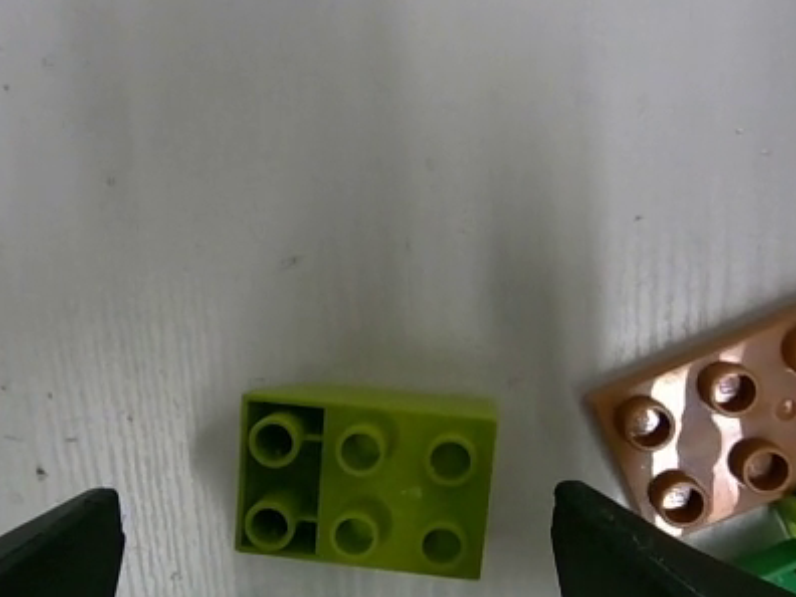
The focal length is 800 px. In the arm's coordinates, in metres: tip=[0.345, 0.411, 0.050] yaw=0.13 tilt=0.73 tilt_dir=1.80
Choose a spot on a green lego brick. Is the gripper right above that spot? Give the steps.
Green lego brick: at (356, 475)
Going straight down, the gripper lands at: (336, 502)
Offset right in the picture ≈ 0.005 m
Offset up in the picture ≈ 0.005 m
Picture right, in the arm's axes = (cos(yaw), sin(yaw)) = (cos(0.13), sin(0.13)) = (0.992, 0.130)
Picture up, in the arm's axes = (-sin(yaw), cos(yaw)) = (-0.130, 0.992)
Move = offset right × picture right + offset up × picture up = 0.005 × (0.992, 0.130) + 0.005 × (-0.130, 0.992) = (0.004, 0.006) m
Target = tip + move = (0.345, 0.411) + (0.004, 0.006) = (0.349, 0.417) m
Distance to move = √(0.004² + 0.006²) = 0.007 m
Lined up (within 0.02 m)? 0.007 < 0.02, so yes
